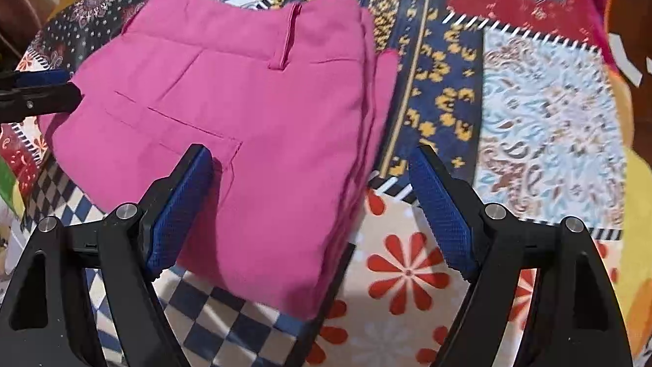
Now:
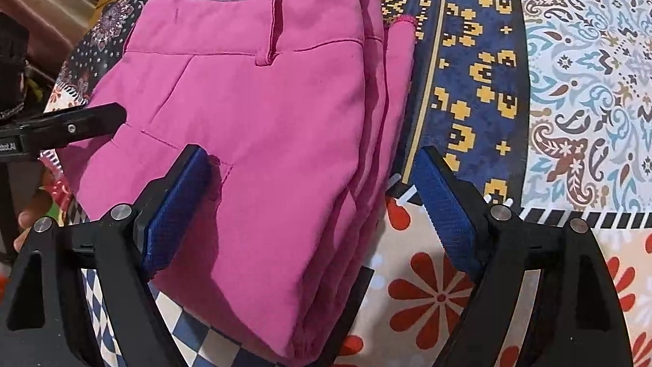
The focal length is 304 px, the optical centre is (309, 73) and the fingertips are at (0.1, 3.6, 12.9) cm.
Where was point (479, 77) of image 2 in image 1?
[443, 106]
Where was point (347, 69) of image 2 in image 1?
[349, 83]
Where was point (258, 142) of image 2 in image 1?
[263, 135]
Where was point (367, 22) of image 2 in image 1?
[365, 49]
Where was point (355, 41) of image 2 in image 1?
[358, 62]
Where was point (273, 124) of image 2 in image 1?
[278, 120]
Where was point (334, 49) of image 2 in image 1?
[340, 66]
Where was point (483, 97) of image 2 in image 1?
[445, 121]
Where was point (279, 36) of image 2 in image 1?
[291, 47]
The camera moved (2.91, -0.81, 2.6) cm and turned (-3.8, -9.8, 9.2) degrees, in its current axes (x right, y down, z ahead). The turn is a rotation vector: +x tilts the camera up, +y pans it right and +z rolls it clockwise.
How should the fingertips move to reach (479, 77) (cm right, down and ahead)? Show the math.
Match in image 1: (443, 106)
Lens distortion: too large to triangulate
Estimated depth ≈ 13.2 cm
Right of the camera ≈ 8.3 cm
Down from the camera ≈ 0.2 cm
From the fingertips = (right, down, depth) − fingertips = (8.3, 0.2, 13.2) − (0.1, 3.6, 12.9) = (8.2, -3.4, 0.3) cm
Would closing now pinch that exact spot? no
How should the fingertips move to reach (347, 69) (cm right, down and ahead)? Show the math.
Match in image 1: (349, 83)
Lens distortion: small
Without the rotation = (349, 83) rotated by (3.8, 9.8, -9.2) degrees = (403, 52)
Shift in x = 403 − 347 = 56 px
Pixels from centre = 403 − 309 = 94 px
Depth = (focal length × move right − pixels from centre × move ahead) ÷ shift = (304 × 2.91 − 94 × 2.6) ÷ 56 = (884.64 − 244.4) ÷ 56 = 640.24 ÷ 56 = 11.4 cm
Right of the camera = (x − centre x) × depth ÷ focal length = (347 − 309) × 11.4 ÷ 304 = 1.4 cm
Down from the camera = (y − centre y) × depth ÷ focal length = (69 − 73) × 11.4 ÷ 304 = -0.1 cm
From the fingertips = (right, down, depth) − fingertips = (1.4, -0.1, 11.4) − (0.1, 3.6, 12.9) = (1.3, -3.7, -1.5) cm
Would closing now pinch that exact spot? no
